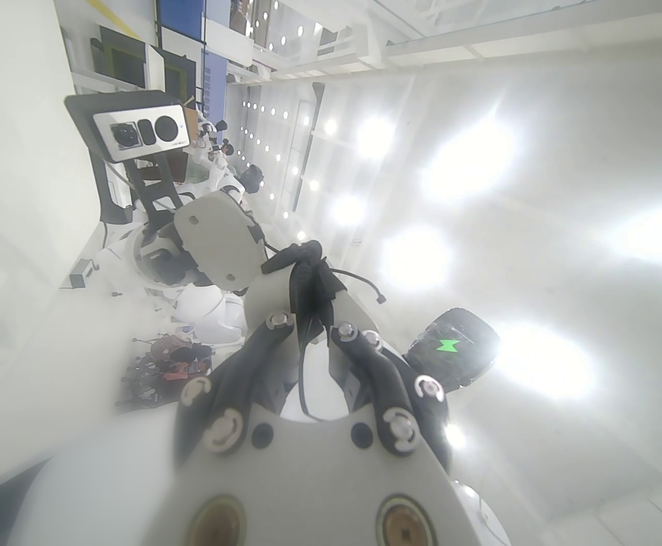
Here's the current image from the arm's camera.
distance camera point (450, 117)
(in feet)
10.1 ft
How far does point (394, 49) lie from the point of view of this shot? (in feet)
12.2 ft
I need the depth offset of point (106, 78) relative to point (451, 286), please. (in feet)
-4.7 ft
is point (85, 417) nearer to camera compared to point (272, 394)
no
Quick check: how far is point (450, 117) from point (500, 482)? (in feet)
14.6 ft
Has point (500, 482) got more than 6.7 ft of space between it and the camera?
yes
